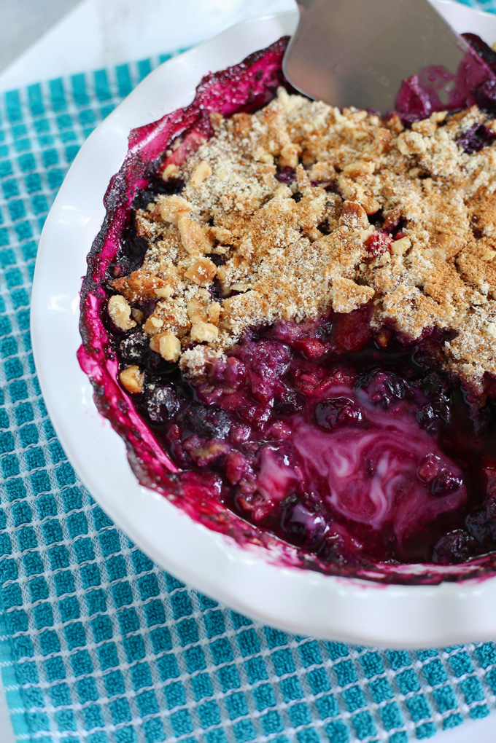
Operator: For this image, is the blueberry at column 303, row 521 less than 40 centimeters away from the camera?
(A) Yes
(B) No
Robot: (A) Yes
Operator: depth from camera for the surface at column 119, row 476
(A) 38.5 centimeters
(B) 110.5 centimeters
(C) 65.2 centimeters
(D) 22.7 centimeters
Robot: (D) 22.7 centimeters
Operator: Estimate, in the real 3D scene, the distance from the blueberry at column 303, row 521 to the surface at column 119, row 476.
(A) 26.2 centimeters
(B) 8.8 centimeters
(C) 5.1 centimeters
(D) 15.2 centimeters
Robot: (C) 5.1 centimeters
